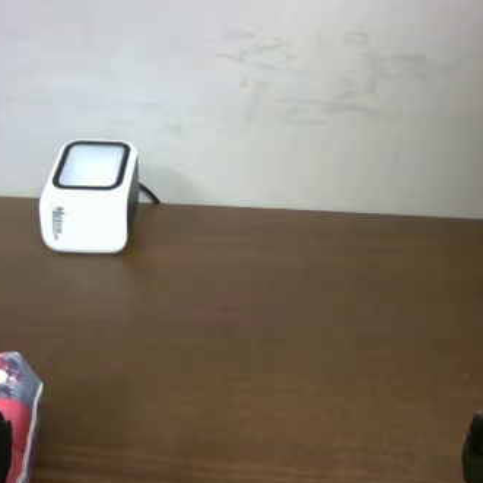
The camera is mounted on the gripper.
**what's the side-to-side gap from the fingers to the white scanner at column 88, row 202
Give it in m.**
0.152 metres to the left

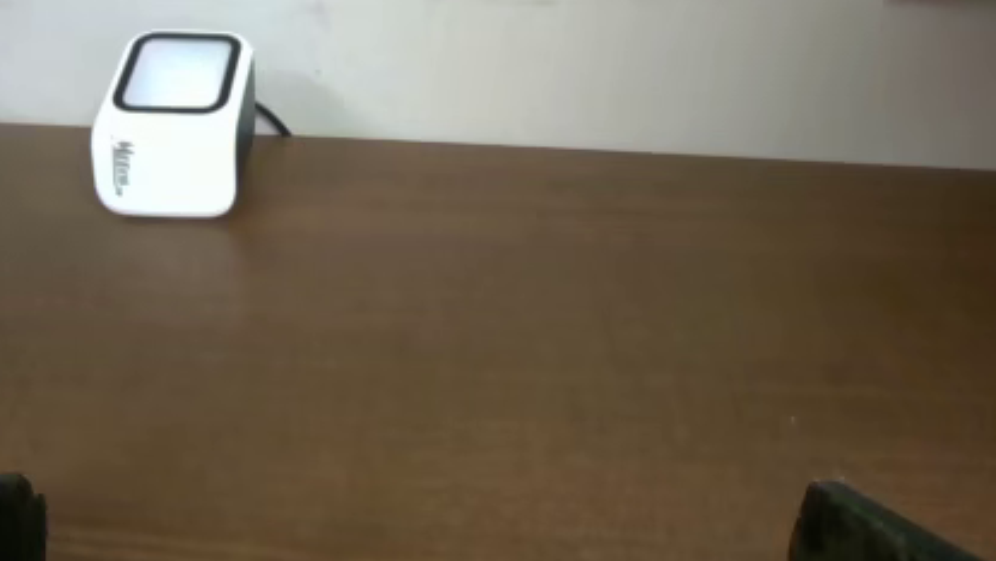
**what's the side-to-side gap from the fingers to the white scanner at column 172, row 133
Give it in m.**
0.152 metres to the left

